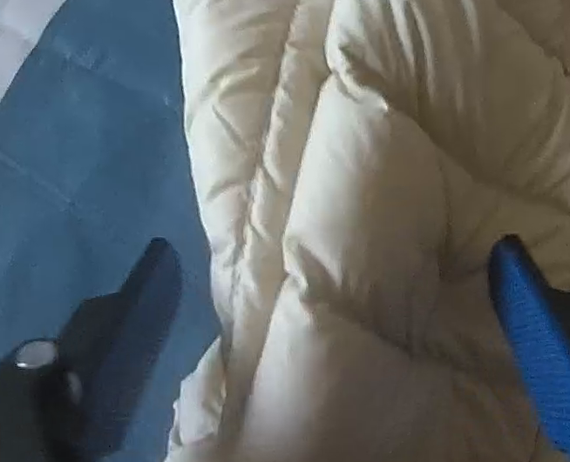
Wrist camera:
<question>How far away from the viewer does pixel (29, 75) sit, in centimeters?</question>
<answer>17.4 centimeters.</answer>
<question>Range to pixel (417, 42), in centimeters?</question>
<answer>12.2 centimeters.</answer>
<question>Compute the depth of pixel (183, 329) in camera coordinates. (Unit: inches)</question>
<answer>6.7 inches.</answer>
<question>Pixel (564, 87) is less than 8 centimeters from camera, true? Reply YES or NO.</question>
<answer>NO.</answer>
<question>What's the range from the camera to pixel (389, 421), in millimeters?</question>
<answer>105 millimeters.</answer>
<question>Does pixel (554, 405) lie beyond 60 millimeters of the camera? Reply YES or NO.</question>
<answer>YES.</answer>
